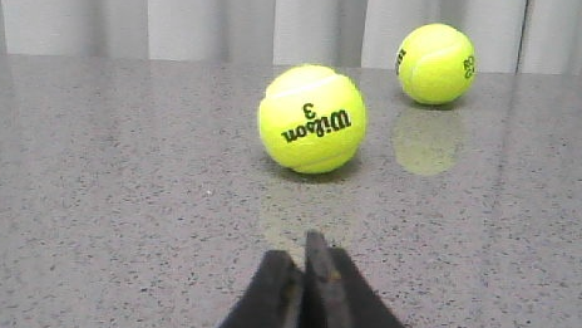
Q1. How far back from the lens is the Wilson ball at (x=314, y=117)?
A1. approximately 35.3 centimeters

Q2. Would you mind estimating how wide the Wilson ball at (x=314, y=117) is?
A2. approximately 6.5 centimeters

